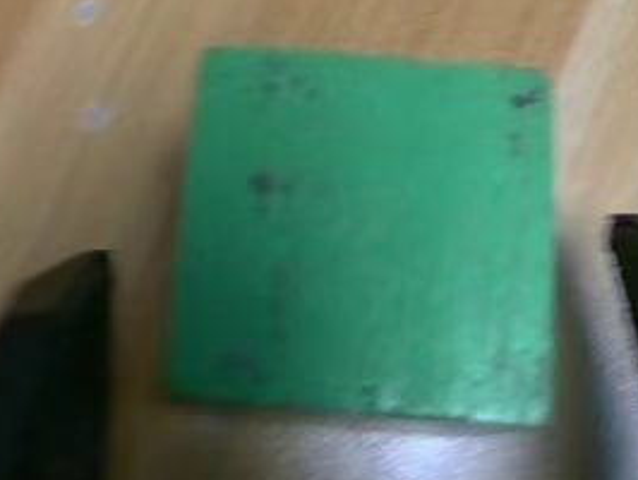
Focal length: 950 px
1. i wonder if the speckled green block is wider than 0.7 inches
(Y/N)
Y
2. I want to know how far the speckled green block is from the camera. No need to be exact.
around 4 inches
